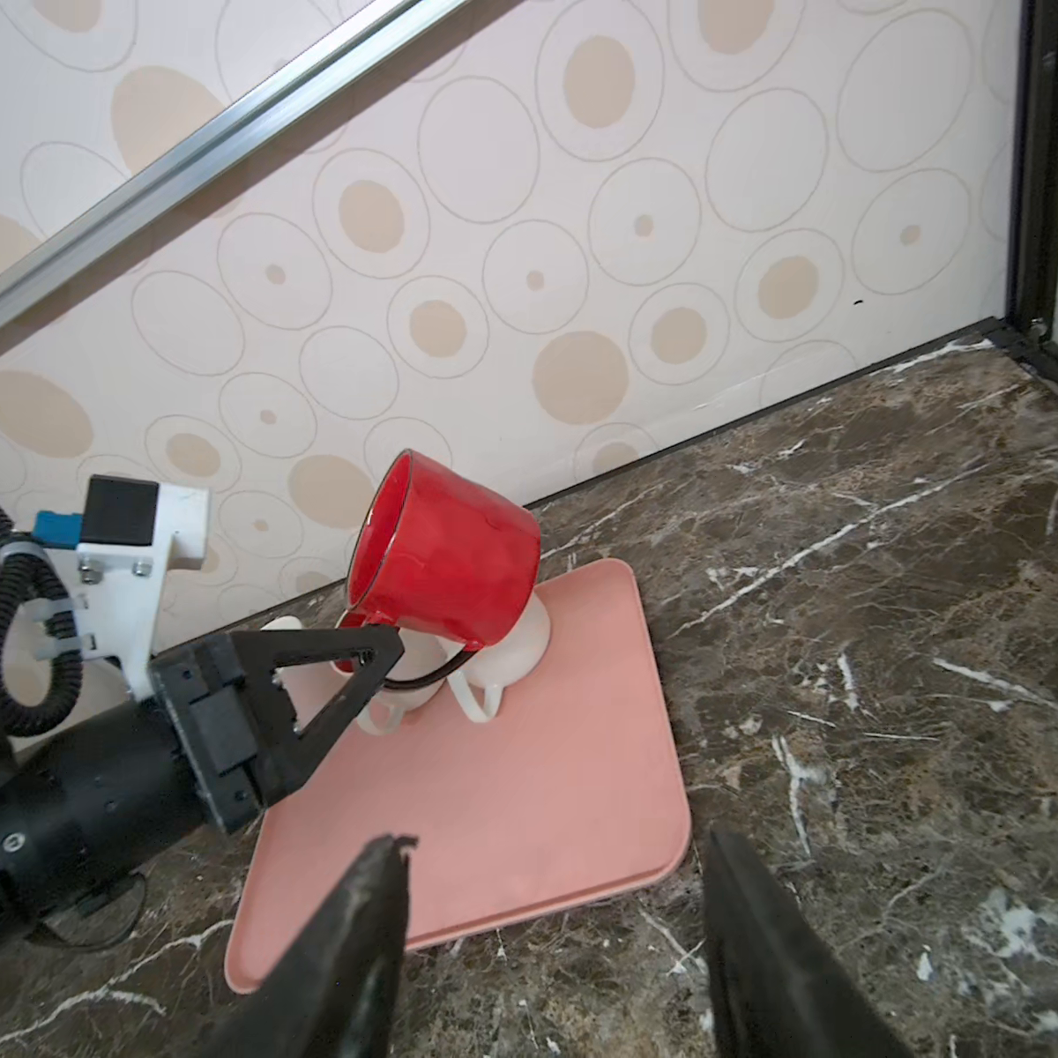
### depth check: the white mug at (510, 663) vs the red mug at (445, 556), which is farther
the white mug

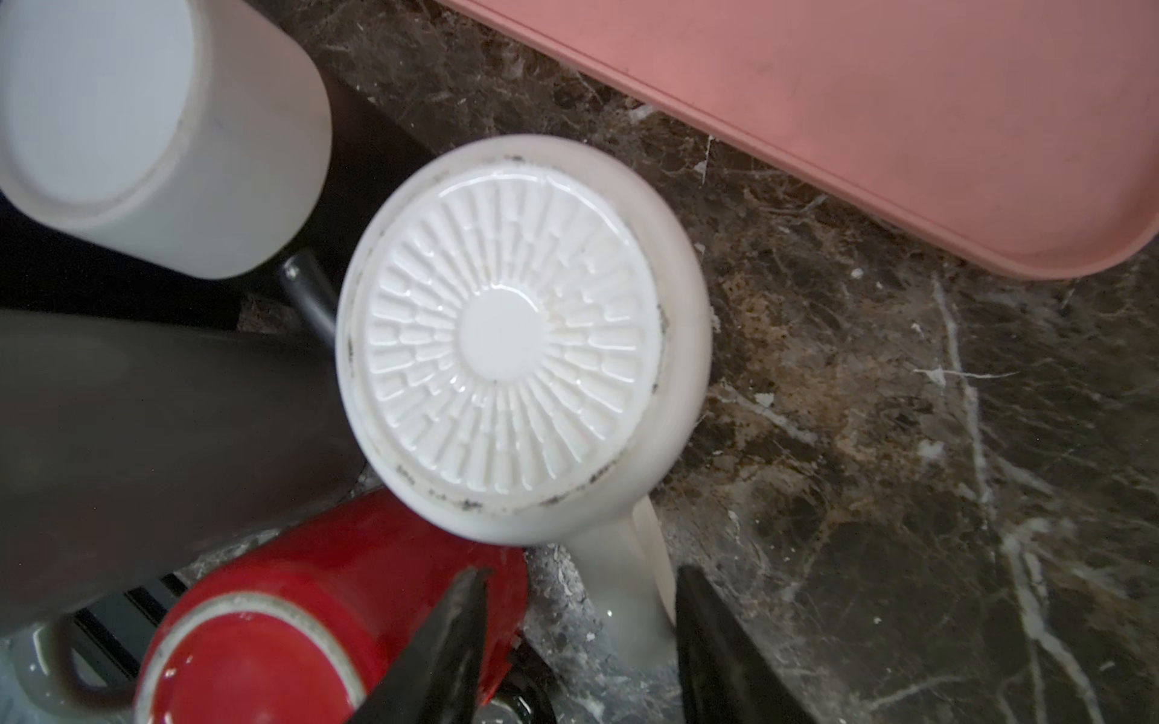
### depth check: the pink tray at (975, 116) vs the red mug at (284, 637), which is farther
the pink tray

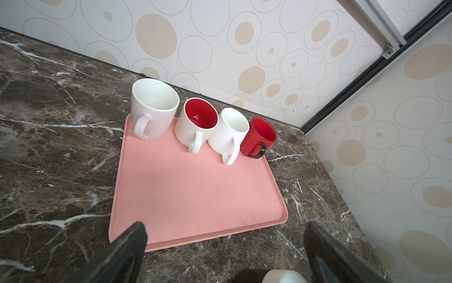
### depth check: the white-based mug at (198, 119) vs the white mug at (149, 111), which is farther
the white-based mug

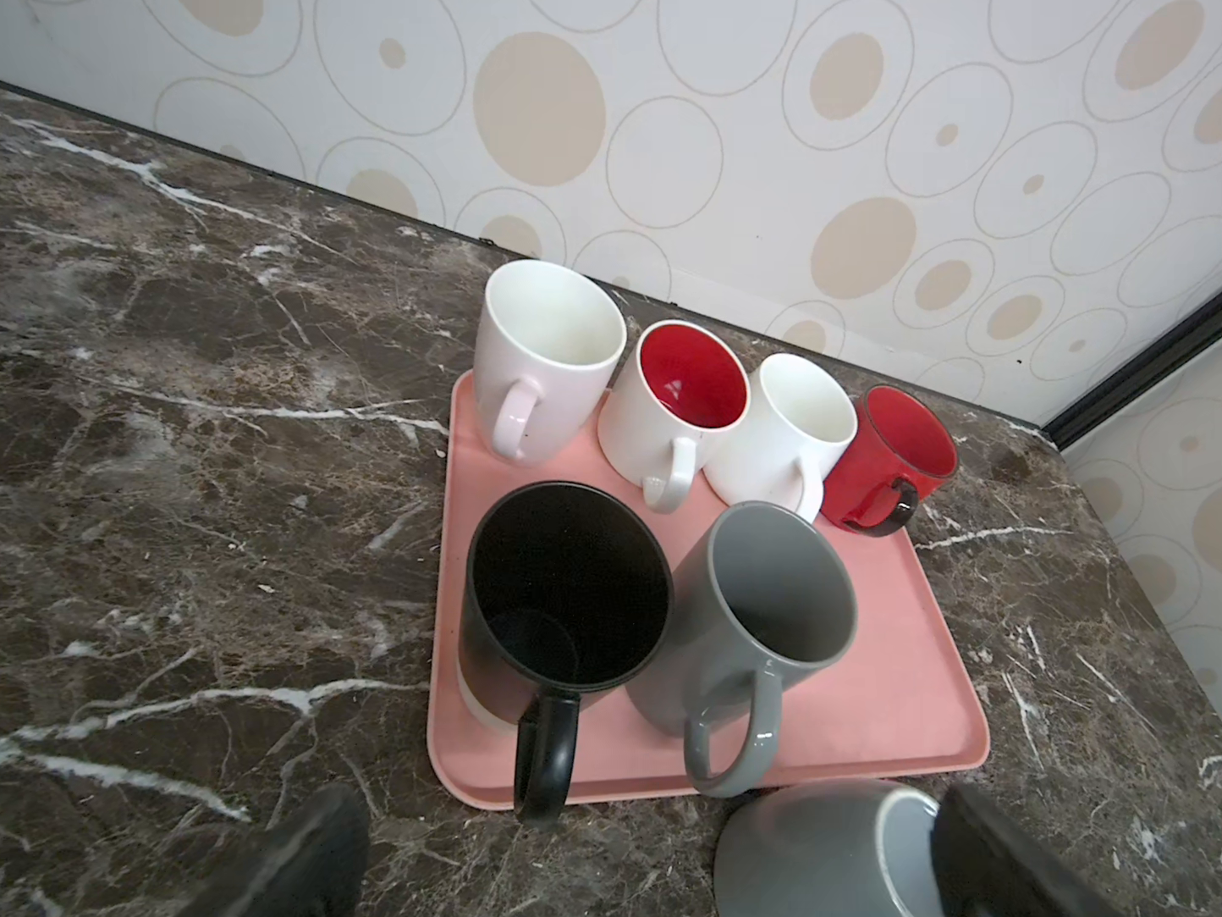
### depth check: the pink tray at (886, 715) vs the black mug at (564, 609), which is farther
the pink tray

